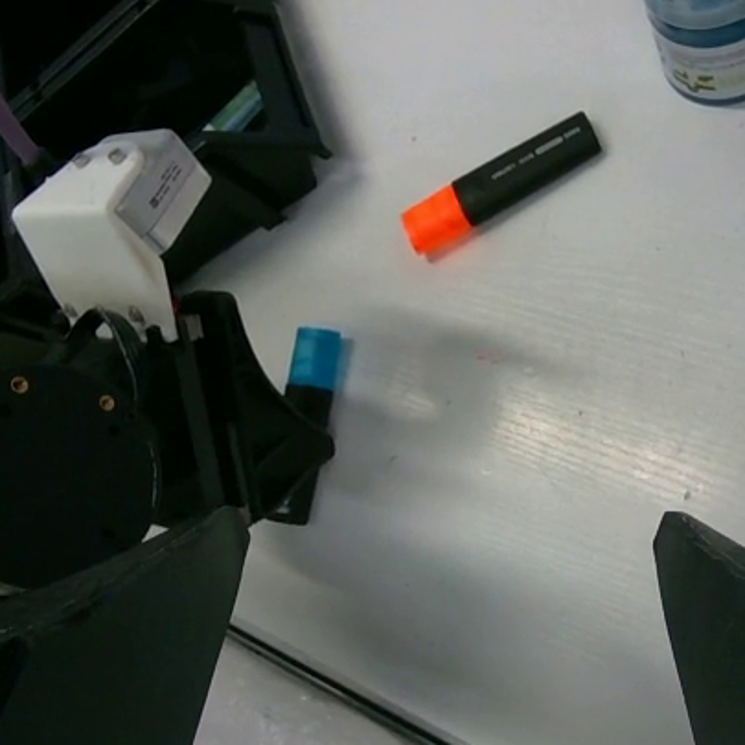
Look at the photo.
Counting only the direction the gripper points, the orange-capped highlighter is ahead of the jaw tips by 242mm.
With respect to the gripper tips, the lateral displacement of the blue cap is 79mm left.
The gripper's remaining advance to be level with the blue cap is 202mm.
The left/right gap between the gripper fingers and the orange-capped highlighter measures 30mm right.
